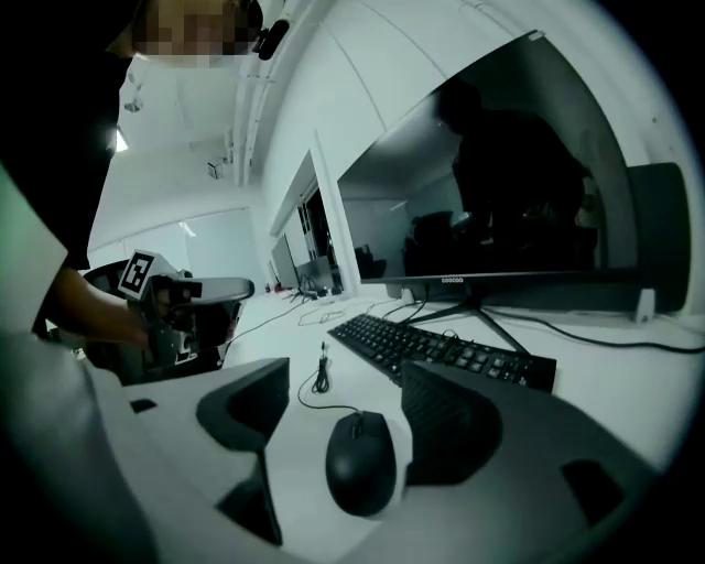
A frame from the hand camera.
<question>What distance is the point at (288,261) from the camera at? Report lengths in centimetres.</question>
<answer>111.5 cm</answer>
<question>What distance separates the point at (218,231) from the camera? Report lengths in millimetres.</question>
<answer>2275 mm</answer>
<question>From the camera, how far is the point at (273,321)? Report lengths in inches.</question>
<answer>29.5 in</answer>
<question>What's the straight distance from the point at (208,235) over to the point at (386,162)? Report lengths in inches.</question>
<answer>119.0 in</answer>
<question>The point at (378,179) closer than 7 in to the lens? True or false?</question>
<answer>False</answer>
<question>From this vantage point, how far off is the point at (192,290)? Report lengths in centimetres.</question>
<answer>15.4 cm</answer>
